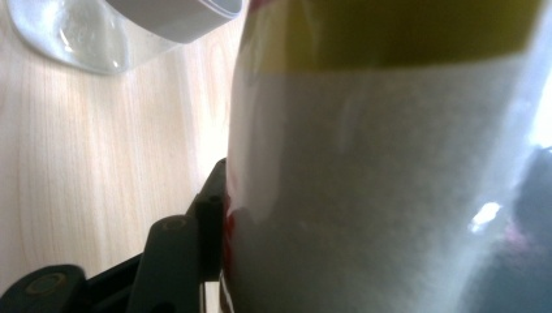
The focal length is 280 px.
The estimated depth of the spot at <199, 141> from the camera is 261 millimetres.
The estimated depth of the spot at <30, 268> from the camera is 136 millimetres.
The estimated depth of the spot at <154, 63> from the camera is 233 millimetres.
